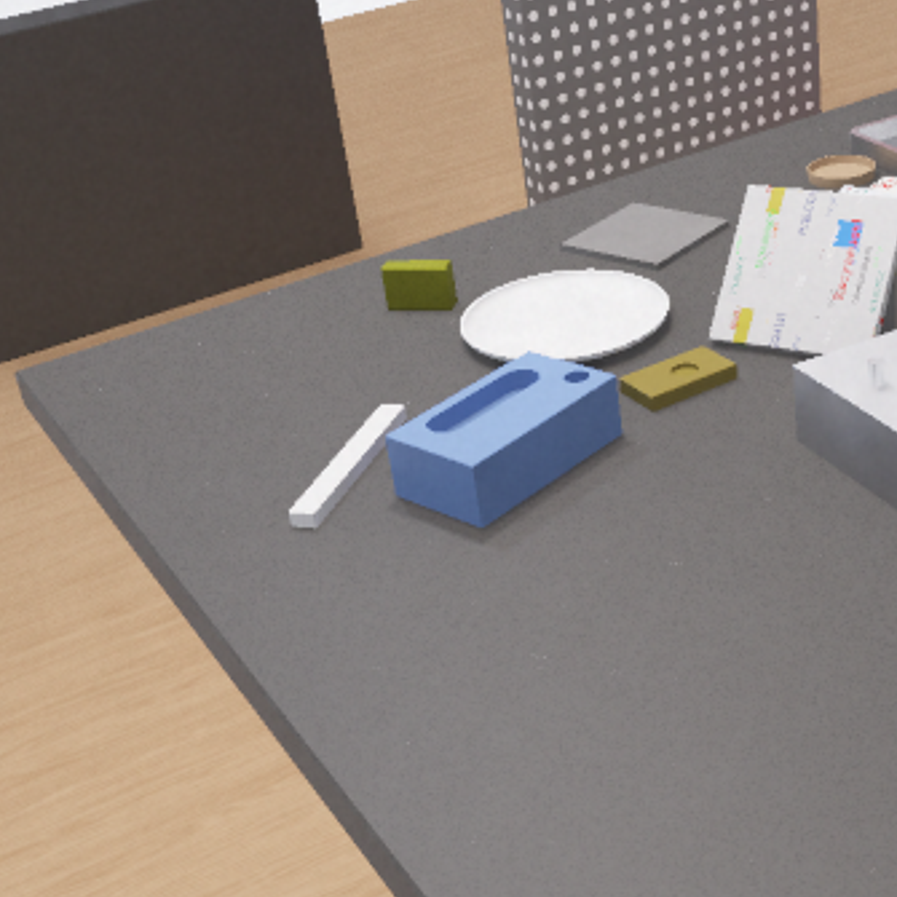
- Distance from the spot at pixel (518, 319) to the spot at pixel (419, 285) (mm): 86
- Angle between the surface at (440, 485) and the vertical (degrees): 0
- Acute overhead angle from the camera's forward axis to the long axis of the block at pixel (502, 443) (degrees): 49
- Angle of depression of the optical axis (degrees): 28
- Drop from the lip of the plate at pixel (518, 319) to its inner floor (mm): 9
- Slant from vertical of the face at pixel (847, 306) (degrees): 44
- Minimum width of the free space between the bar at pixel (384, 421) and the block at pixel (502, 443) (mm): 33
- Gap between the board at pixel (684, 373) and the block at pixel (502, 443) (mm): 32
